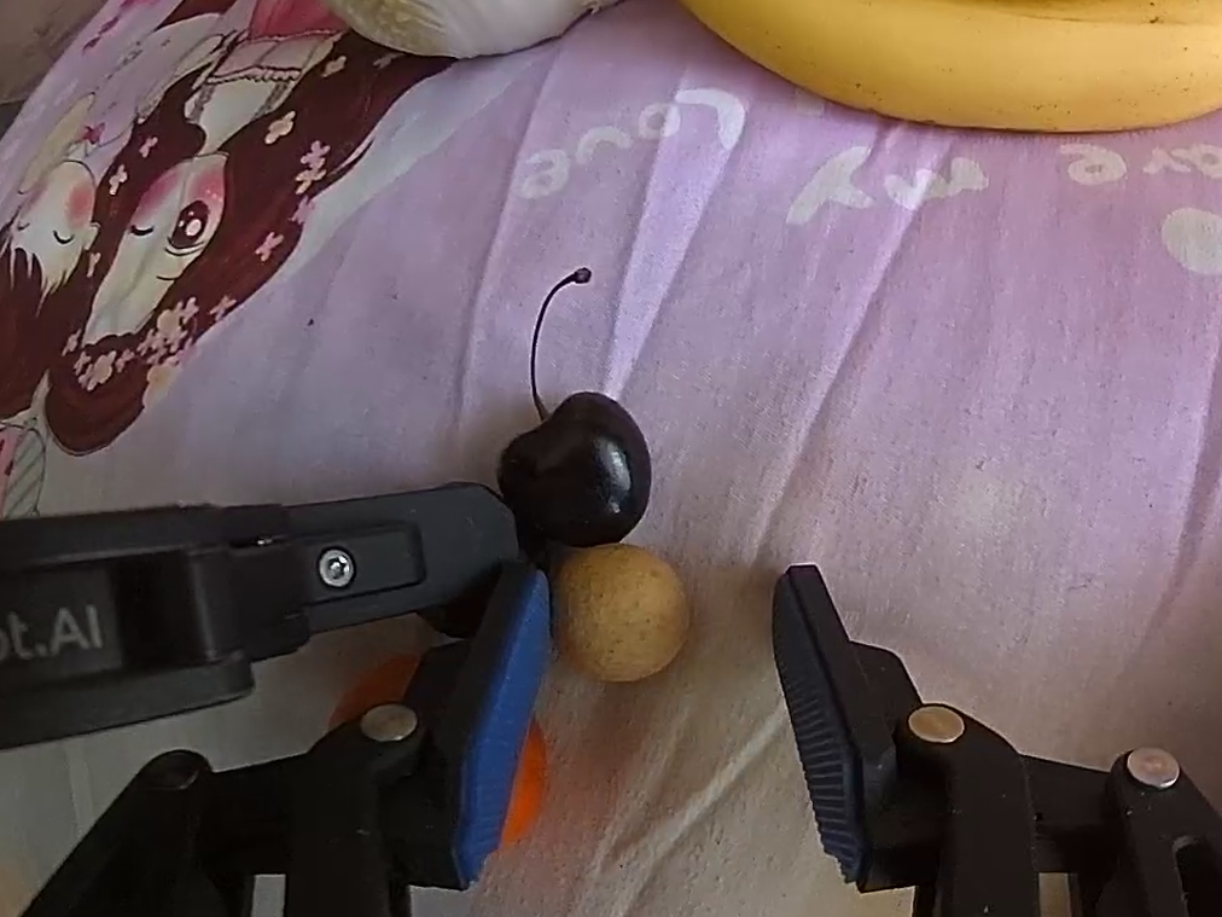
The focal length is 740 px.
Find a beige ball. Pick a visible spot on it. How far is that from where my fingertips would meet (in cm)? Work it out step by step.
Where the fingertips would meet: pixel (659, 593), depth ≈ 12.9 cm
Beige ball: pixel (622, 602), depth ≈ 11.8 cm
Ahead = object depth - fingertip depth = 11.8 - 12.9 = -1.1 cm
Right of the fingertips ≈ -0.6 cm
Down from the fingertips ≈ -0.2 cm
Straight-line distance = √(ahead² + right² + down²) = √((-1.1)² + (-0.6)² + (-0.2)²) = 1.3 cm
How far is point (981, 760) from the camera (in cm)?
6.9
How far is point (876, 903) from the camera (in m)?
0.099
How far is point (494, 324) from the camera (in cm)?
16.5
